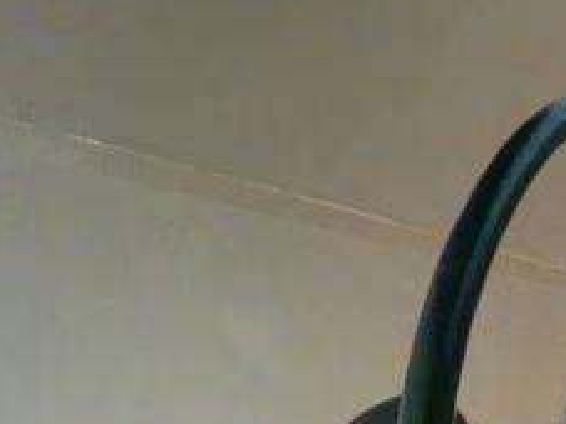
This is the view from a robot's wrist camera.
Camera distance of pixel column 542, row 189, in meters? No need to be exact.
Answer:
Roughly 0.85 meters
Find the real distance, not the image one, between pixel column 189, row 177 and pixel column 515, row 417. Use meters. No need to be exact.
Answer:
Roughly 0.43 meters
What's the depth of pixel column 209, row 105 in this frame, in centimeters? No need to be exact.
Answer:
Roughly 81 centimeters
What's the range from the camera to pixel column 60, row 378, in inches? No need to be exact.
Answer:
Roughly 31 inches
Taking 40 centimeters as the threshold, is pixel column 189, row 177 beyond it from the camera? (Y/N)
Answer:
Y
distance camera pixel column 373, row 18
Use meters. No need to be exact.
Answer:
Roughly 0.83 meters
